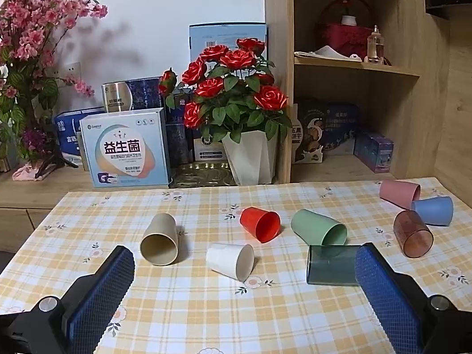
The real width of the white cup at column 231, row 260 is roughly 5.5 centimeters.
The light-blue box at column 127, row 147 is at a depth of 79.4 centimeters.
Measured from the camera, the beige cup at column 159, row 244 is 50.2 centimeters away.
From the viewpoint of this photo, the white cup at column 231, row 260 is 42.2 centimeters away.
